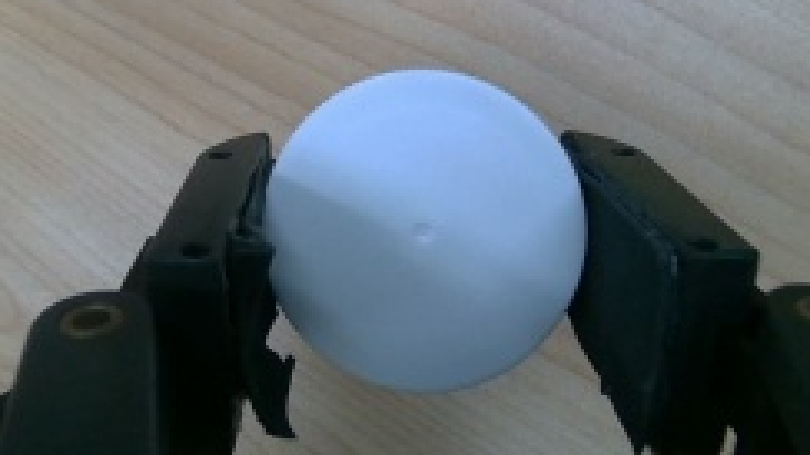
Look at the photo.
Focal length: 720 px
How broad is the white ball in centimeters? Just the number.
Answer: 3.9
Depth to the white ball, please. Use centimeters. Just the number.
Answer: 8.7
